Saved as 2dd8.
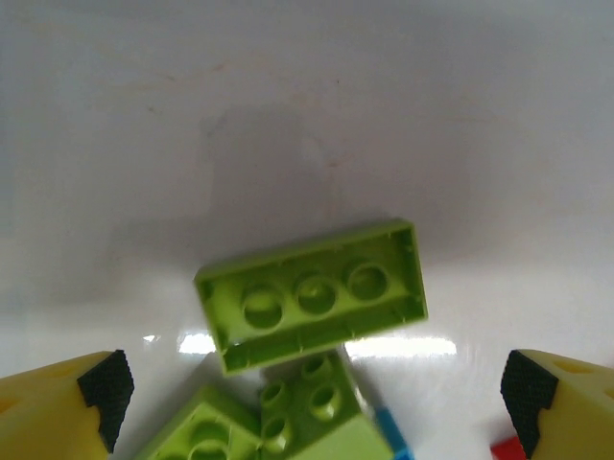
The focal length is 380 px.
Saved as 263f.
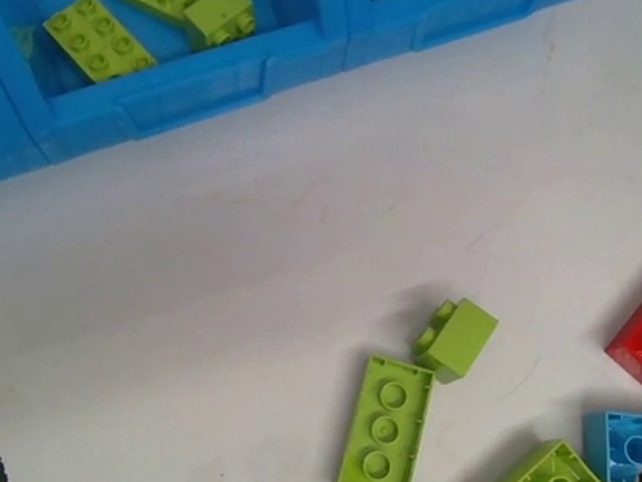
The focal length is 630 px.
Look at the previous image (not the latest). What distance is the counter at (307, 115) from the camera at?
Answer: Approx. 11.0 cm.
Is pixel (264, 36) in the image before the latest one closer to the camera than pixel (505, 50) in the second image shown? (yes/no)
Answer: Yes.
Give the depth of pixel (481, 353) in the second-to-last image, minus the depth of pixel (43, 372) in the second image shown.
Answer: -15.5 cm.
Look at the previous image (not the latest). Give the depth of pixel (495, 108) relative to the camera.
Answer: Approx. 11.7 cm.
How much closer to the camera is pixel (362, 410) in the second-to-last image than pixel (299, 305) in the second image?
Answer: 21.1 cm.
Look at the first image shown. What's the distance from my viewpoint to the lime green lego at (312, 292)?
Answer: Approx. 11.5 cm.
